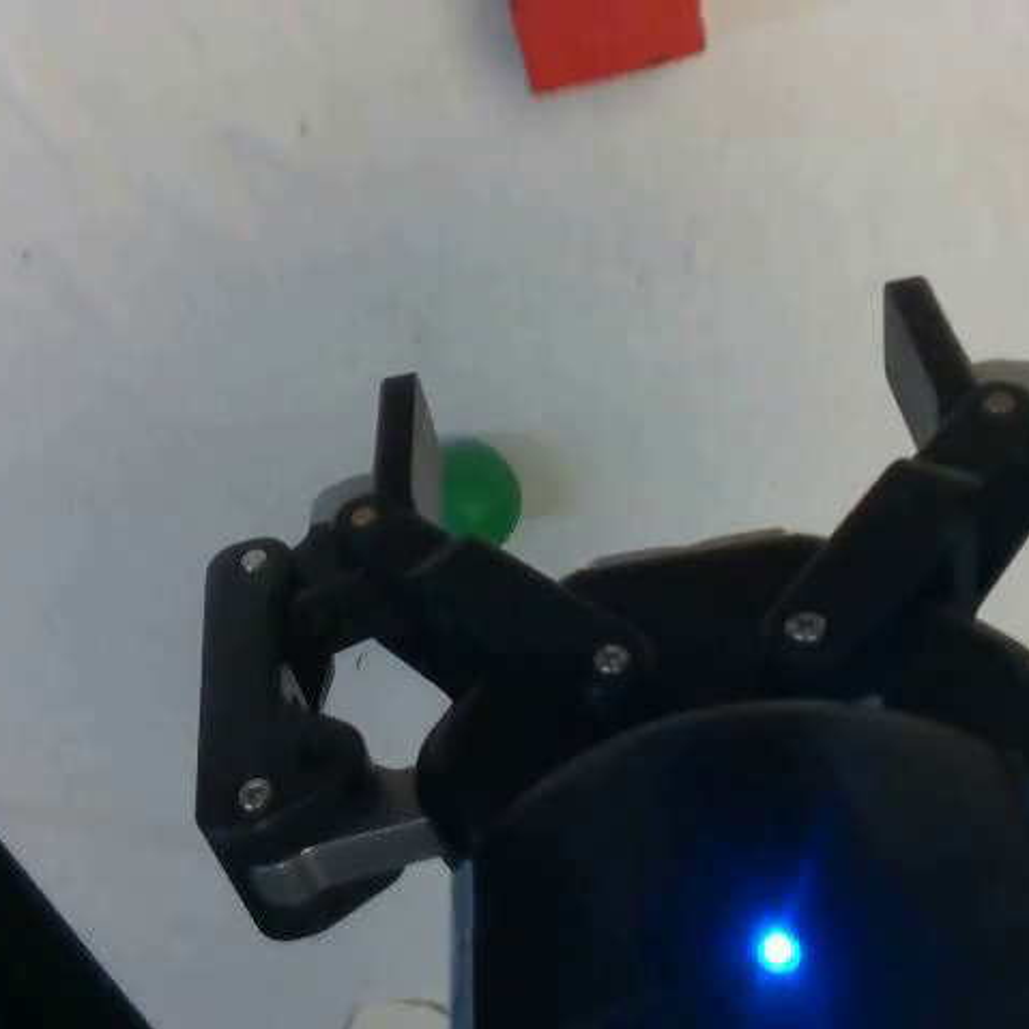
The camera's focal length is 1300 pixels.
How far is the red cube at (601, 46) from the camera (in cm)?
34.8
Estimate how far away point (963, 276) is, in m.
0.450
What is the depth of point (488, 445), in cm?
50.3
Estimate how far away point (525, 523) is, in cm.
52.9
